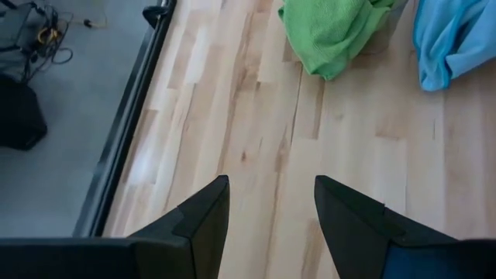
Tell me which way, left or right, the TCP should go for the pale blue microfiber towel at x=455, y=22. right
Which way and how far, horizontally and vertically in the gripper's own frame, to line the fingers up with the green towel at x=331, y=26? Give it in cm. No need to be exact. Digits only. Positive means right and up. 10, 9
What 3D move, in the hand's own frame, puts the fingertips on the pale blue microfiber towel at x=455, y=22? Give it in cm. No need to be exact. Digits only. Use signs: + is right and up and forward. 25, 9, 25
